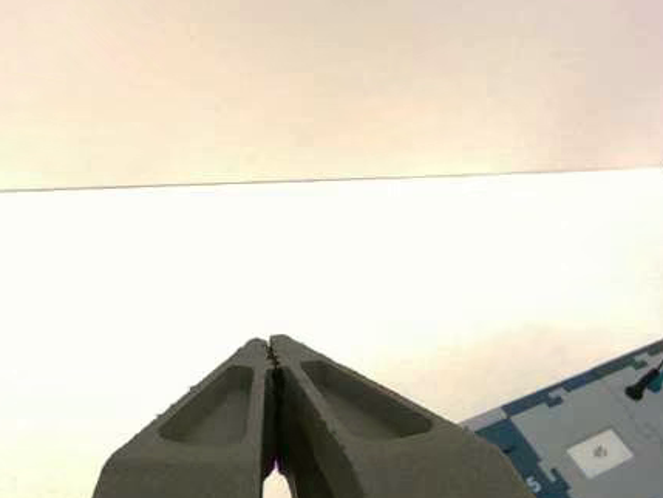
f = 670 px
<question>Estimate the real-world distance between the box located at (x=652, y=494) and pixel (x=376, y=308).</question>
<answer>Estimated: 273 millimeters.</answer>
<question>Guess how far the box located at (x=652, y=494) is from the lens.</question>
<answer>Somewhere near 500 millimeters.</answer>
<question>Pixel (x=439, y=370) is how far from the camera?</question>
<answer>Its depth is about 641 millimeters.</answer>
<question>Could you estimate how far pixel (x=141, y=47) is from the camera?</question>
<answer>The camera is 600 millimeters from pixel (x=141, y=47).</answer>
